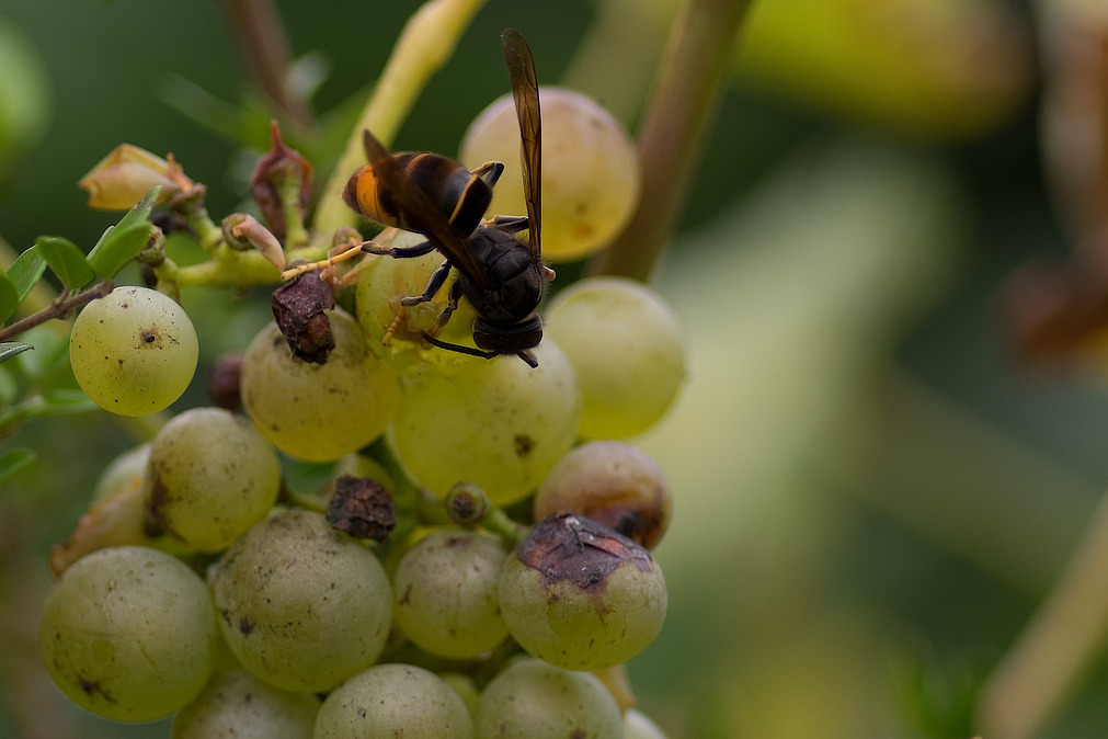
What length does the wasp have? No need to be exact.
3 centimeters
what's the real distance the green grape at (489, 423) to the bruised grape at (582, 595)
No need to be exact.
2 centimeters
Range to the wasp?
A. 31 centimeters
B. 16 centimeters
B. 16 centimeters
